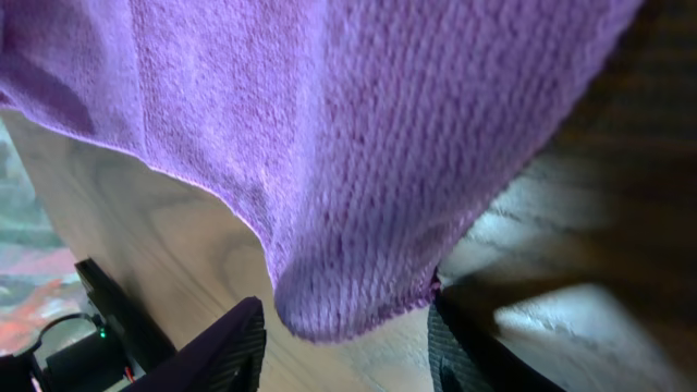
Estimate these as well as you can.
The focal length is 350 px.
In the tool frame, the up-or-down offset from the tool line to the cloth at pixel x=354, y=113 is 6 centimeters up.
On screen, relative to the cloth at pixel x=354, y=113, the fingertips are lower.
